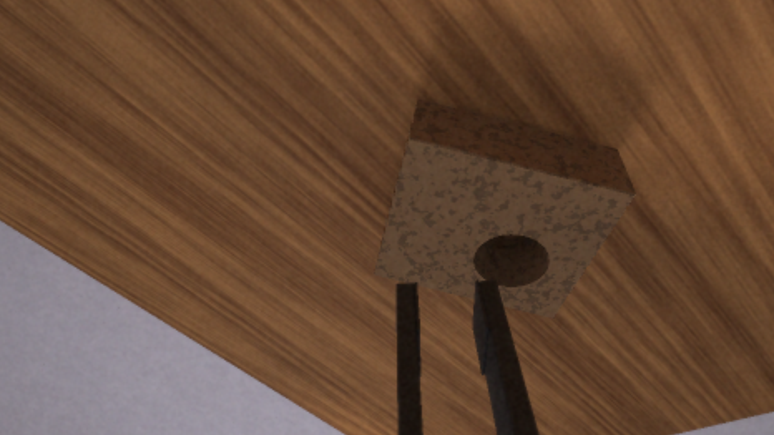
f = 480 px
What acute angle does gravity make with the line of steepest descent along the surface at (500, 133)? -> ~0 degrees
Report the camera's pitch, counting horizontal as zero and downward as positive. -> ~48 degrees
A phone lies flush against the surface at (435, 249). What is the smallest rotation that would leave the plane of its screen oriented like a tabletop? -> ~0 degrees
